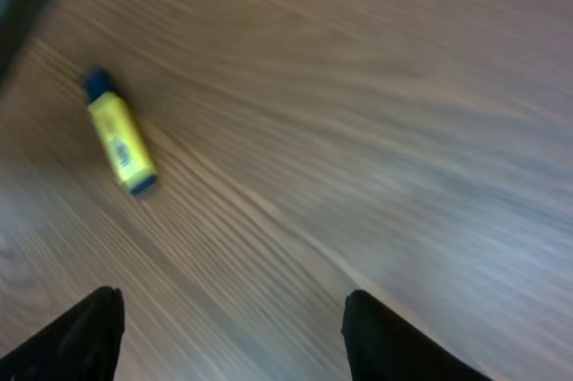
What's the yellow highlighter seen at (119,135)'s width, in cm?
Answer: 2.9 centimeters
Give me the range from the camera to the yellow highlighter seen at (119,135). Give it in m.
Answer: 0.283 meters
